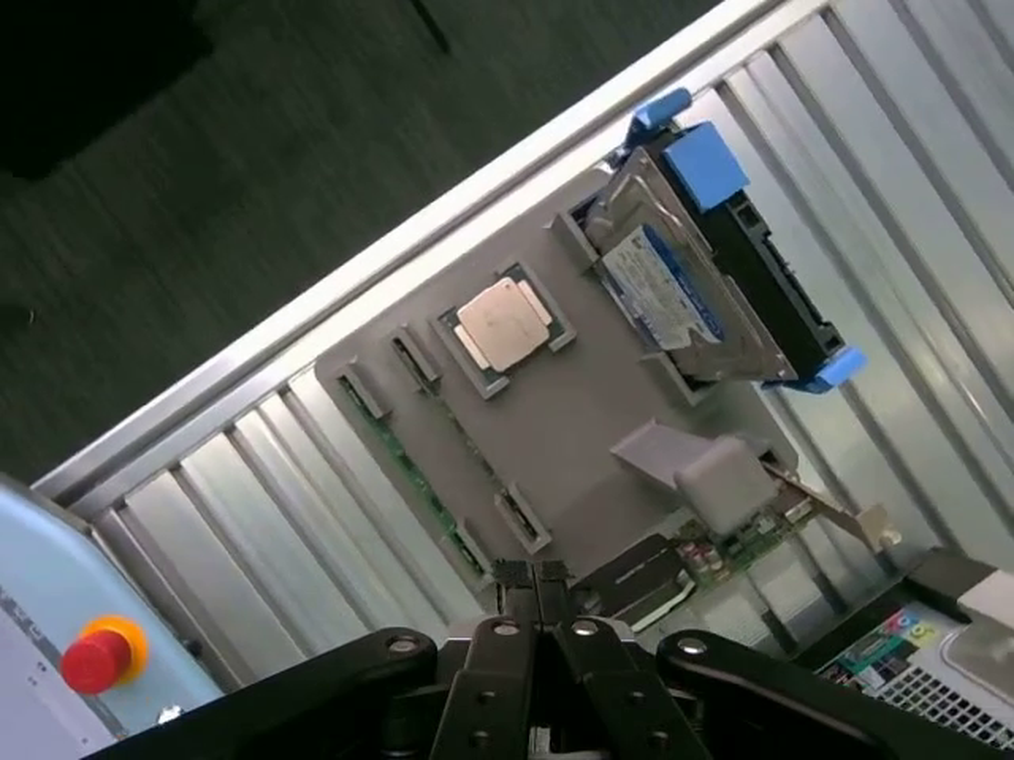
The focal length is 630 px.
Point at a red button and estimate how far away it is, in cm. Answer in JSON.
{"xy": [97, 661], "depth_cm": 30.5}
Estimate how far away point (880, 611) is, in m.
0.366
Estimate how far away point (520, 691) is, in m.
0.085
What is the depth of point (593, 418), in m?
0.368
